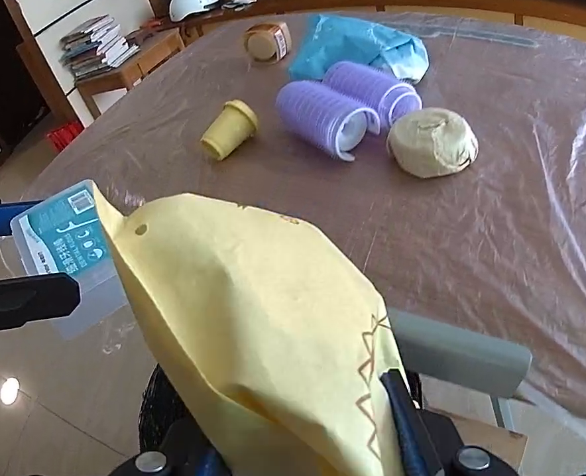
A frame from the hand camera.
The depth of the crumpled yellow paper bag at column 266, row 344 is 7.5 cm.
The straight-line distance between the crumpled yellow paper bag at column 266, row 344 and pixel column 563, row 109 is 32.8 cm.
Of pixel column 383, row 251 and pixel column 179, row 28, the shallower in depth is pixel column 383, row 251.
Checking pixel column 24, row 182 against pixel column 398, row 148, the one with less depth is pixel column 398, row 148.
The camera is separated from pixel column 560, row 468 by 68.8 cm.
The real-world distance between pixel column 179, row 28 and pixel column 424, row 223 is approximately 209.9 cm.
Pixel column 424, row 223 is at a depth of 22.3 cm.
